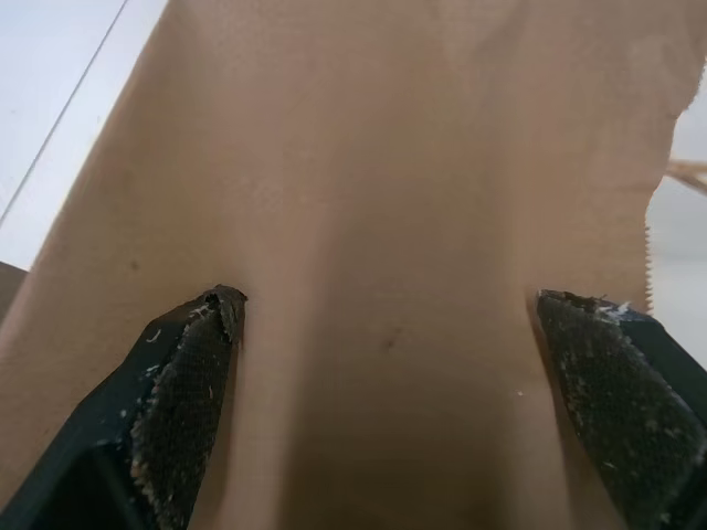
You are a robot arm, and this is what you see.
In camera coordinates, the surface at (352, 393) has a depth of 0.096 m.
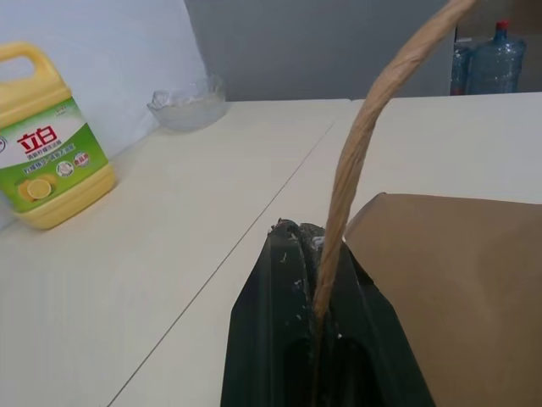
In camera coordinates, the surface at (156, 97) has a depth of 0.700 m.
